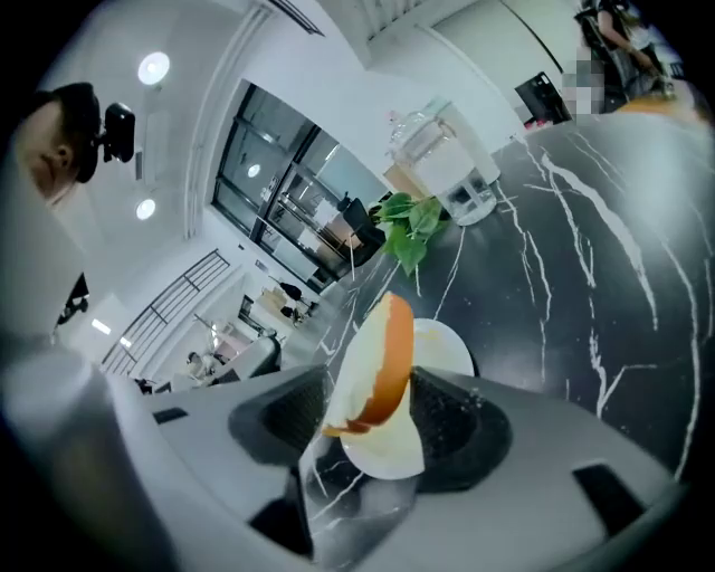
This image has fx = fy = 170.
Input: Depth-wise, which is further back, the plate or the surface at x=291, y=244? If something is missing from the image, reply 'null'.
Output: The surface at x=291, y=244.
